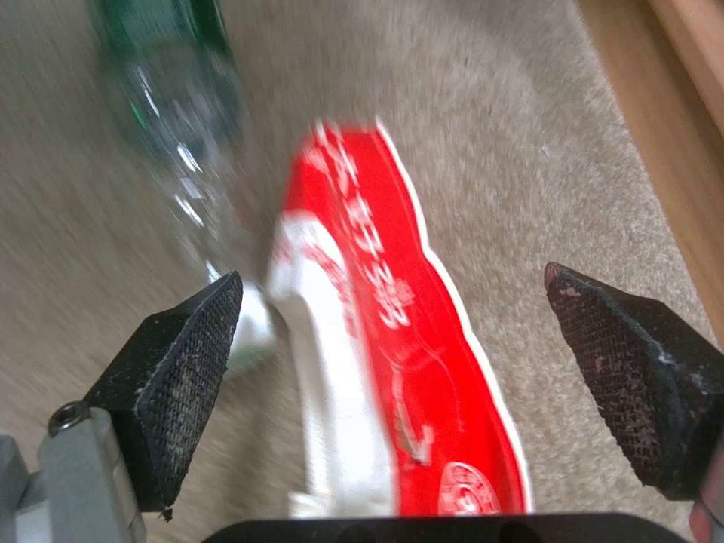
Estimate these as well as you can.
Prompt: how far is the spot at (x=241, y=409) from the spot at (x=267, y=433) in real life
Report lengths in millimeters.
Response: 15 mm

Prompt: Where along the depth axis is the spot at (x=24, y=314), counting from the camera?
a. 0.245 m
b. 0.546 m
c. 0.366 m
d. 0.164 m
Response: d

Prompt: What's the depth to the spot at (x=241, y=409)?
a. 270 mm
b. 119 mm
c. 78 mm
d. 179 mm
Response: d

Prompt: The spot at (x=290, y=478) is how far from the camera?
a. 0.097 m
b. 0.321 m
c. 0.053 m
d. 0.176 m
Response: d

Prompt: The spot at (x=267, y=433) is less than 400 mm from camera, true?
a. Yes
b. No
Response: a

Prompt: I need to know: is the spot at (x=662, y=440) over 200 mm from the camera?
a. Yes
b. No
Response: b

